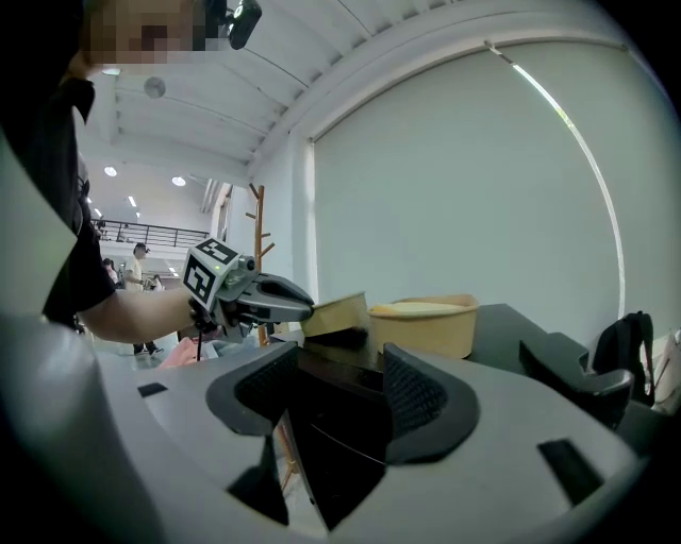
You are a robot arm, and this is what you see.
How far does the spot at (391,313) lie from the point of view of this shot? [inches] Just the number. 5.7
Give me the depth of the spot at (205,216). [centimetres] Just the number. 589.2
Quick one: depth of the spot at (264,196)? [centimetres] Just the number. 155.5
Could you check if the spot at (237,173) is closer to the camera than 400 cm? Yes
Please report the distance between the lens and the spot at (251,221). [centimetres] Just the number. 176.5
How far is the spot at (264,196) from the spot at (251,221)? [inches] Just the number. 15.6
